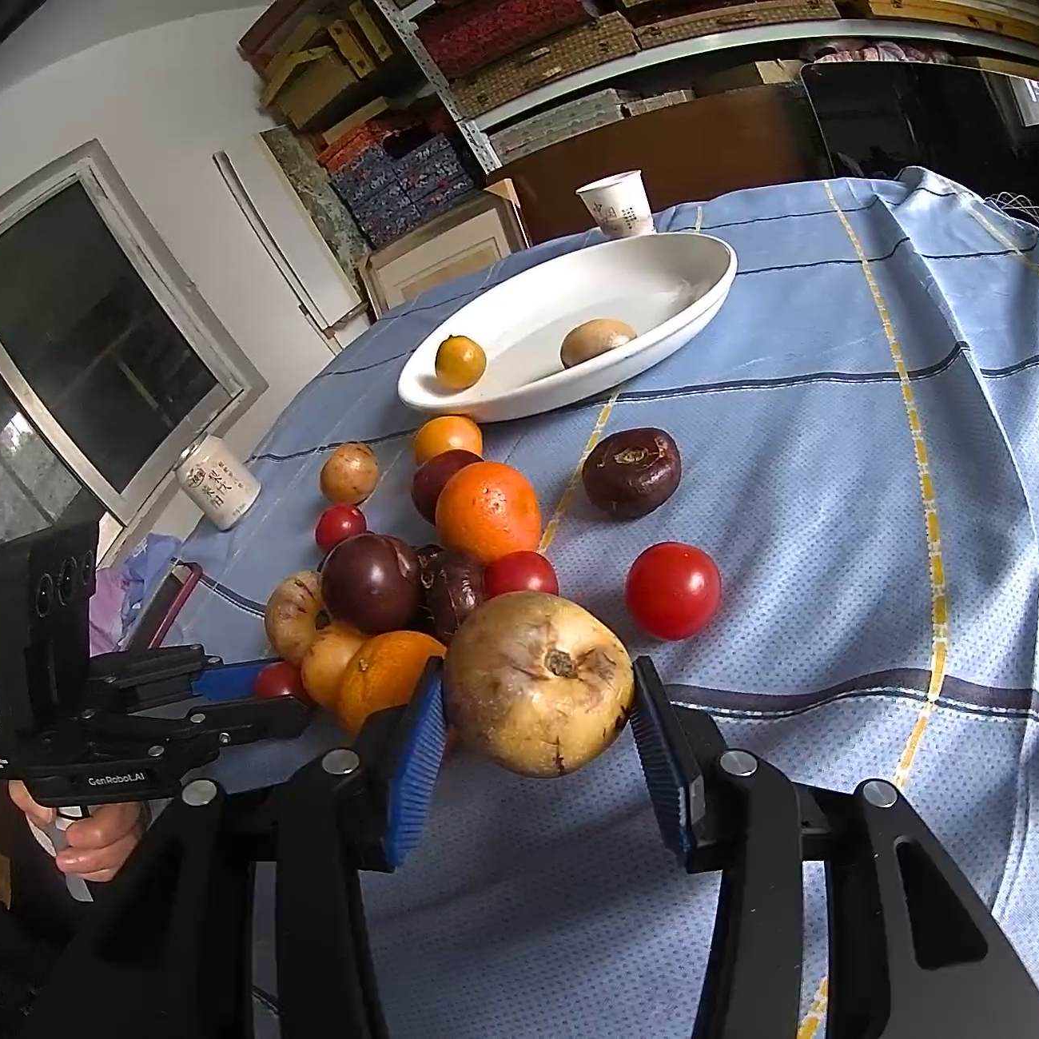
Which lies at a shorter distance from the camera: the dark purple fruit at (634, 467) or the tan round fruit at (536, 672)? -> the tan round fruit
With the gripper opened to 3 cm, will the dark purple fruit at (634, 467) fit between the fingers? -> no
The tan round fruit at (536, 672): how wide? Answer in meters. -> roughly 0.044 m
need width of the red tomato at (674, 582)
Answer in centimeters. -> roughly 2.9 cm
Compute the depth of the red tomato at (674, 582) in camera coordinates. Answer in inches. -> roughly 5.6 in
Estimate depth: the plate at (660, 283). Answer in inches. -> roughly 13.4 in
